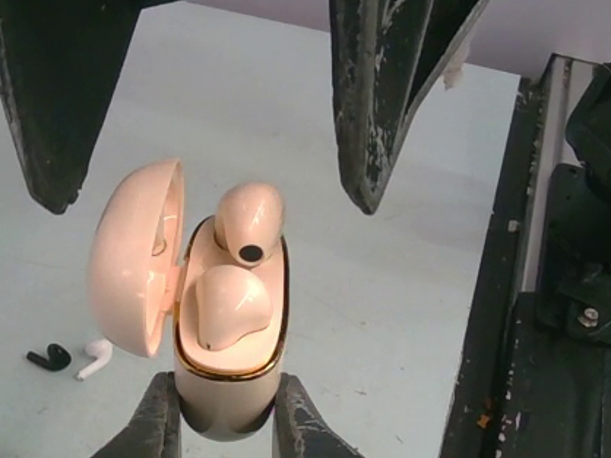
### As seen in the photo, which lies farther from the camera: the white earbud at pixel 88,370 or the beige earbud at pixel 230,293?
The white earbud.

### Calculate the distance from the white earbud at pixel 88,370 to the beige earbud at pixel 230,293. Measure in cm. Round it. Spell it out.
Thirty-two centimetres.

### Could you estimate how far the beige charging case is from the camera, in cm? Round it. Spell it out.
Eleven centimetres.

